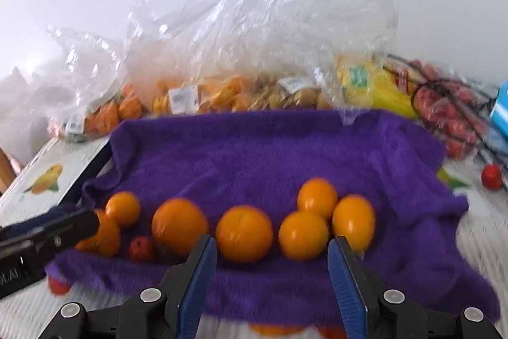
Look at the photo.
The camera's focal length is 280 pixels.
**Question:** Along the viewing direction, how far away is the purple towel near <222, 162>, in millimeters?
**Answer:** That's 295 mm.

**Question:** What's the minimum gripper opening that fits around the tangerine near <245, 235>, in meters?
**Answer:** I'd put it at 0.040 m.

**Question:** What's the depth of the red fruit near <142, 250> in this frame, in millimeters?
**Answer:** 189 mm from the camera.

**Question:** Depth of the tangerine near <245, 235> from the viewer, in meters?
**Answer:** It's about 0.184 m away.

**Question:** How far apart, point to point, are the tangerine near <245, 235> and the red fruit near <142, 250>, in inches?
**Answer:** 3.2 in

